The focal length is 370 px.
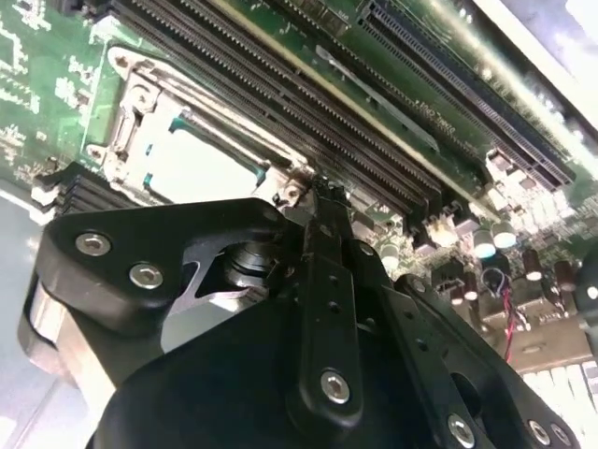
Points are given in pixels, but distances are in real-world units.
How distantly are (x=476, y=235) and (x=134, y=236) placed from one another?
0.139 m

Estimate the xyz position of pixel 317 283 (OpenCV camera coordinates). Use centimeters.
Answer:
(0.5, 1.4, 8.7)

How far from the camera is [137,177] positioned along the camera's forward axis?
17.0 cm

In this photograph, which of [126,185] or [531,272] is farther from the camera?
[126,185]

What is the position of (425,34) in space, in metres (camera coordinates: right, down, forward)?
(0.037, -0.054, 0.105)

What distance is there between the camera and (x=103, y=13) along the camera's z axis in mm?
114

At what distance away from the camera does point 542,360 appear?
0.162 m

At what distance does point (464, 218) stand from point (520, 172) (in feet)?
0.087

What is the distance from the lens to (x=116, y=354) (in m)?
0.066

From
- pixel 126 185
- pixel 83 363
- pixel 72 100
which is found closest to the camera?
pixel 83 363

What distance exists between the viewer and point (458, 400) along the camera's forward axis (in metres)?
0.070

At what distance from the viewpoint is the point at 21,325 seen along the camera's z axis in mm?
78

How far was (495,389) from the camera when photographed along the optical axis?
0.279 ft

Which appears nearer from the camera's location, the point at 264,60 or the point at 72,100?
the point at 264,60

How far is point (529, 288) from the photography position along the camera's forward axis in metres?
0.167

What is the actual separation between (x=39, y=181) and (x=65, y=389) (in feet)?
0.326

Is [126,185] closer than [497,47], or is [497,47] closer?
[497,47]

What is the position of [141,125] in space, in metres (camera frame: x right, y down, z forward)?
(-0.062, -0.039, 0.147)

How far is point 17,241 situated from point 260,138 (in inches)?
5.87

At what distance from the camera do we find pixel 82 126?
0.533ft

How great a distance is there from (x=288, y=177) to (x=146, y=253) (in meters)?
0.086

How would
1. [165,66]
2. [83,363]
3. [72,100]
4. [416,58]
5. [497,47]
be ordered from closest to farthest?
[497,47]
[83,363]
[416,58]
[165,66]
[72,100]

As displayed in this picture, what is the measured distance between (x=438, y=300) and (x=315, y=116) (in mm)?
75
